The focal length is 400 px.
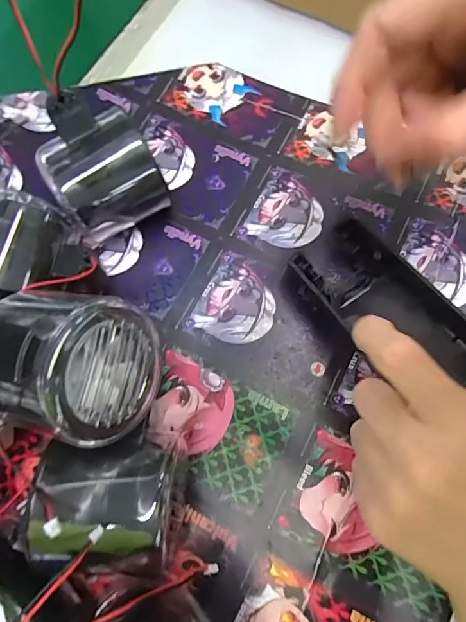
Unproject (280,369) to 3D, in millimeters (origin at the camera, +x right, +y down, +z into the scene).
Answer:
(26, 32, 219)

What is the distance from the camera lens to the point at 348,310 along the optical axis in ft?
0.71

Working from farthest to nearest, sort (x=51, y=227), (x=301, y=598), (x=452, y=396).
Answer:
1. (x=51, y=227)
2. (x=301, y=598)
3. (x=452, y=396)

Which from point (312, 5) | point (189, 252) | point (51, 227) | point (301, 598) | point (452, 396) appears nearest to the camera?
point (452, 396)

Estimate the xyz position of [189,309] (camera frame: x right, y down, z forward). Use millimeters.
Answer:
(-26, -1, 232)

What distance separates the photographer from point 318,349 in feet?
0.73

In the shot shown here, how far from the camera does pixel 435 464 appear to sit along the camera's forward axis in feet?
0.47

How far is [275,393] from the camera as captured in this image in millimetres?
214

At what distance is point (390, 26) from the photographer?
139 mm

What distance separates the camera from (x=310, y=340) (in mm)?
223

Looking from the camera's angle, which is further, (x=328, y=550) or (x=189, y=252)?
(x=189, y=252)

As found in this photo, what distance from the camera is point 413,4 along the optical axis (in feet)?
0.44

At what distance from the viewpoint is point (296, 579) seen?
0.19 m

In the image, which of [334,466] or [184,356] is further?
[184,356]

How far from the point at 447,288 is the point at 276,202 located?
0.11 metres

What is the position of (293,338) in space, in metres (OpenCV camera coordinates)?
(0.034, 0.015, 0.224)

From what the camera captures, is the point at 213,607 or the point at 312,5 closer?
the point at 213,607

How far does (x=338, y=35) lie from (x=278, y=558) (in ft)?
1.10

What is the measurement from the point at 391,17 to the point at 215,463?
20.2 cm

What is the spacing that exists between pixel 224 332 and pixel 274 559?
0.12m

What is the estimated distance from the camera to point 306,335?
224 mm

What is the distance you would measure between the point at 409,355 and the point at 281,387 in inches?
3.34

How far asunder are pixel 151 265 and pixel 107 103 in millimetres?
123
